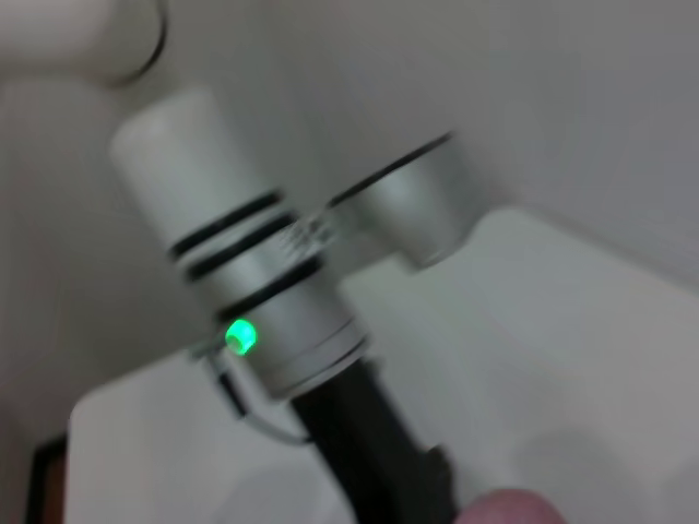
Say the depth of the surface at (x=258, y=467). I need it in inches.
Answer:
22.5 in
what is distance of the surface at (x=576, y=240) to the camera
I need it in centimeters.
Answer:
73.4 cm
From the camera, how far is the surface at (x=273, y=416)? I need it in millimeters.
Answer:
630 mm
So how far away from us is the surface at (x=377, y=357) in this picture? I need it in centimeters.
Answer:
66.3 cm
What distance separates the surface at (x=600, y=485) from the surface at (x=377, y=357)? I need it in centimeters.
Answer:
26.0 cm
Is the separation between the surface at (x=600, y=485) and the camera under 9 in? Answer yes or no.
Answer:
No
